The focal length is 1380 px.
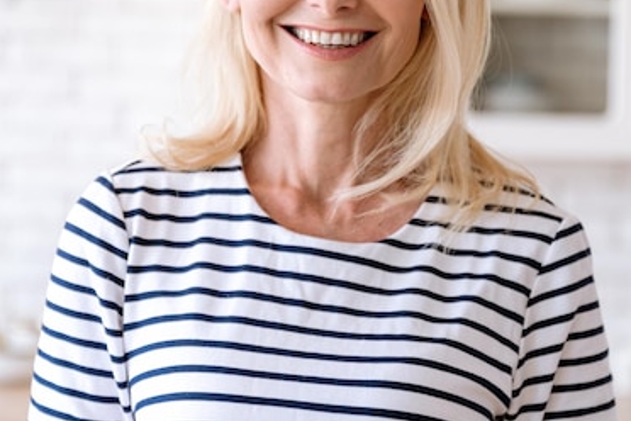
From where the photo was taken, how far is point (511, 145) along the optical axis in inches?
113

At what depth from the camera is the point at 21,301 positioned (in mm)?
3171

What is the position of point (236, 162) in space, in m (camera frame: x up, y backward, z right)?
(0.05, -1.47, -0.08)

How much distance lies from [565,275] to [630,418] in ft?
4.77

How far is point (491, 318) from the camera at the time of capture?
4.60 ft

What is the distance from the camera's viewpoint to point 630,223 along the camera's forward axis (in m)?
3.16

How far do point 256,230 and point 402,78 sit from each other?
234 millimetres

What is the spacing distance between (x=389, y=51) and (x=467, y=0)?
0.36 feet

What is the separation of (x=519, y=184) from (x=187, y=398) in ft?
1.40

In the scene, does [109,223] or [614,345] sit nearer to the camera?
[109,223]

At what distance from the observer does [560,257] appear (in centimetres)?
144

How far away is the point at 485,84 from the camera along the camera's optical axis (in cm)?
289

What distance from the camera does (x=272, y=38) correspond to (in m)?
1.39

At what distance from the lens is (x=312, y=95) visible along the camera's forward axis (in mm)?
1384

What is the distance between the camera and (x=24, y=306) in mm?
3173

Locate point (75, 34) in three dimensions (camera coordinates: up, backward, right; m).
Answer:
(0.40, -3.13, -0.54)

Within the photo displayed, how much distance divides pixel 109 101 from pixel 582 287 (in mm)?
1884

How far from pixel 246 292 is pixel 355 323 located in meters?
0.11

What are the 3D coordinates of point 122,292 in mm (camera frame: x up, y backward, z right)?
(-83, -1397, -193)

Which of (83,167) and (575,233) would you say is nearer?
(575,233)

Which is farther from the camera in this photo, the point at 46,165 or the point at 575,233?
the point at 46,165
